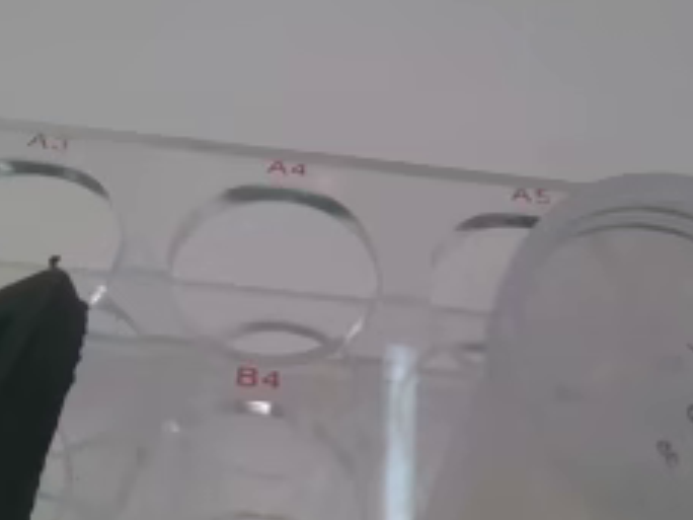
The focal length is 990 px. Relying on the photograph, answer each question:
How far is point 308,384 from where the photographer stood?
0.13 meters

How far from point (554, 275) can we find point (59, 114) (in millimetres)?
184

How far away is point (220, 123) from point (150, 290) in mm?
113

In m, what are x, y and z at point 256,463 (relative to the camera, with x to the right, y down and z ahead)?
(-0.013, 0.030, 0.144)

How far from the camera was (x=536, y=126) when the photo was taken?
0.831ft

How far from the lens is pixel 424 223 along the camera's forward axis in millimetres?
144

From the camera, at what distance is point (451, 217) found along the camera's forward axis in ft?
0.48

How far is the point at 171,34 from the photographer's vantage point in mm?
260

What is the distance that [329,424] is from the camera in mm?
133

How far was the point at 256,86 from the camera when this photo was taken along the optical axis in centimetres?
25.3

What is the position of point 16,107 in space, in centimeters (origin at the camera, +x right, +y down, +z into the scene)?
(-7.8, -3.6, 24.2)

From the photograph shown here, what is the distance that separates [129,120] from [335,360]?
128 mm

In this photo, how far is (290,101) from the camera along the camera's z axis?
0.25 m

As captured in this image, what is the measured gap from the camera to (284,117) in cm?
24.7

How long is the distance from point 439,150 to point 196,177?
110 mm

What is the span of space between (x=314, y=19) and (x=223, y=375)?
0.514 ft

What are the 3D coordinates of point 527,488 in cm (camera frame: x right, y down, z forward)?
(1.7, 2.2, 9.1)
